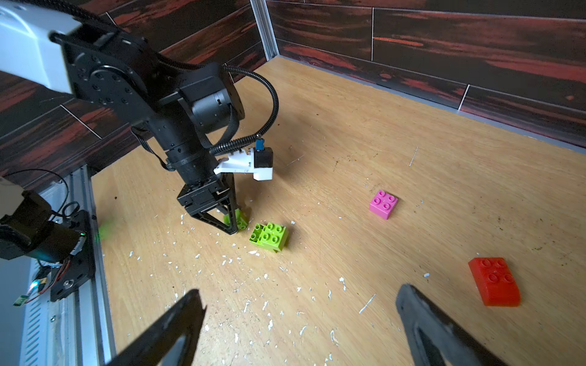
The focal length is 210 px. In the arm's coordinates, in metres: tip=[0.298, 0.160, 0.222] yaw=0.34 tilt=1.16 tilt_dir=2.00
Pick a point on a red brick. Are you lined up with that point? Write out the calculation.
Red brick: at (493, 281)
Spot straight below the gripper: (329, 338)
Error right in the picture ≈ 0.195 m
Error up in the picture ≈ 0.048 m
Picture right, in the arm's axes = (cos(yaw), sin(yaw)) = (cos(0.34), sin(0.34)) = (0.943, 0.333)
Picture up, in the arm's axes = (-sin(yaw), cos(yaw)) = (-0.333, 0.943)
Move = error right × picture right + error up × picture up = 0.195 × (0.943, 0.333) + 0.048 × (-0.333, 0.943) = (0.168, 0.110) m
Target = tip + move = (0.298, 0.160) + (0.168, 0.110) = (0.466, 0.270) m
Distance to move = √(0.168² + 0.110²) = 0.201 m
Lined up (within 0.02 m)? 0.201 ≥ 0.02, so no
